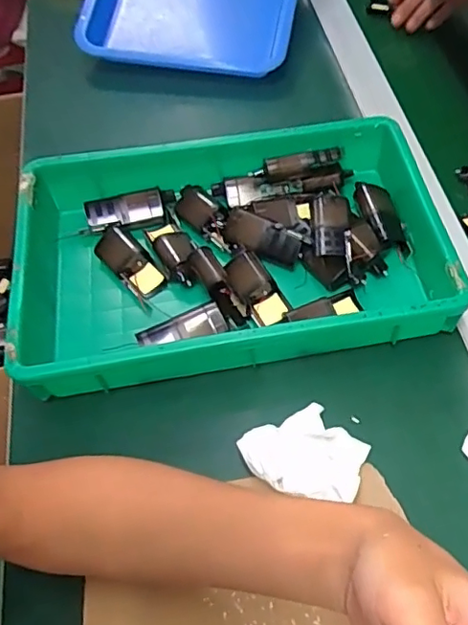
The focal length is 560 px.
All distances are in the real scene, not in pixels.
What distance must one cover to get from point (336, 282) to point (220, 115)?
0.33 meters

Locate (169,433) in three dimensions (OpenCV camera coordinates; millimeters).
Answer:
(-55, 108, 496)

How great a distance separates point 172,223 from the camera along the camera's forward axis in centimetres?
59.7

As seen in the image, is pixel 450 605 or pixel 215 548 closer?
pixel 450 605

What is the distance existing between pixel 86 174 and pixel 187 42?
31.3cm

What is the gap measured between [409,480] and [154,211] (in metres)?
0.38

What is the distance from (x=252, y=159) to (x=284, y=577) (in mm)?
427

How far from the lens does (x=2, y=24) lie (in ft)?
4.22

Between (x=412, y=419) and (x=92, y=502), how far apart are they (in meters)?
0.26

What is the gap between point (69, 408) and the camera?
495mm

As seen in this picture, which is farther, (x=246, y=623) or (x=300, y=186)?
(x=300, y=186)

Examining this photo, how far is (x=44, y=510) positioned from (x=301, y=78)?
0.61 meters

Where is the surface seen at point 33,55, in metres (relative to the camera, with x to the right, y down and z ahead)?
(-0.272, -0.353, 0.849)

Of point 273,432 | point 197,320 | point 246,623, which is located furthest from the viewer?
point 197,320

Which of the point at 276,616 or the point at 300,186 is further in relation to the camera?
the point at 300,186

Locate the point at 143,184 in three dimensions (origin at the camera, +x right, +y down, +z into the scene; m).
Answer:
(-0.089, -0.129, 0.598)

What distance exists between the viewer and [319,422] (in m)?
0.43

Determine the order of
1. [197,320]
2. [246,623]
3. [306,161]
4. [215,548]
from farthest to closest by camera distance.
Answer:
[306,161] → [197,320] → [246,623] → [215,548]

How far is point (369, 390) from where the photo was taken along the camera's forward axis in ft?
1.52

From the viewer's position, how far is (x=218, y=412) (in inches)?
19.27

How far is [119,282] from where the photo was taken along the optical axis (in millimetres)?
558

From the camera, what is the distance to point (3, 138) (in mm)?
938

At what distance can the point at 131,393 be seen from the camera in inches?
19.38
